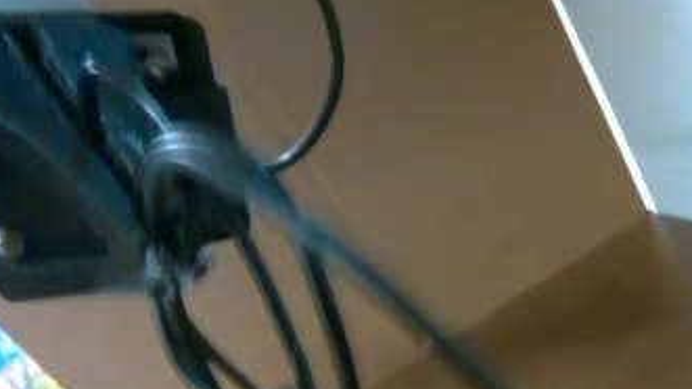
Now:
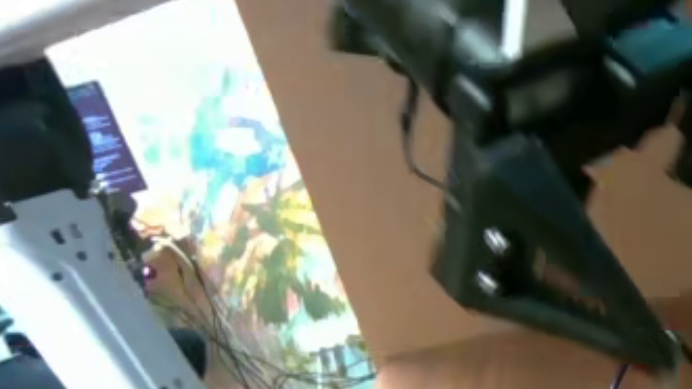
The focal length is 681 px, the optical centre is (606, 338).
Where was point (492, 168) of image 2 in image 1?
moved
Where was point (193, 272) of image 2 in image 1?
out of view
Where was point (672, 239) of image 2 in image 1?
[446, 276]
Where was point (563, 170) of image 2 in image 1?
moved
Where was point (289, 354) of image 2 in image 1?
out of view
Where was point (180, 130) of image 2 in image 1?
out of view
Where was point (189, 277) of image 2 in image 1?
out of view
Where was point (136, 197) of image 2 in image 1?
out of view
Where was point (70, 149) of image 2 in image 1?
moved
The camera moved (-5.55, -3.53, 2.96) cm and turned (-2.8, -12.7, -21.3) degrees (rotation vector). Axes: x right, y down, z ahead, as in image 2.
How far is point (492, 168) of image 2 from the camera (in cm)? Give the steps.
Match in image 1: it moved, so can't triangulate
Depth by eye ~ 18.8 cm
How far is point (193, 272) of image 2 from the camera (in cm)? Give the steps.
Match in image 1: out of view, so can't triangulate
Depth by eye ~ 252.2 cm
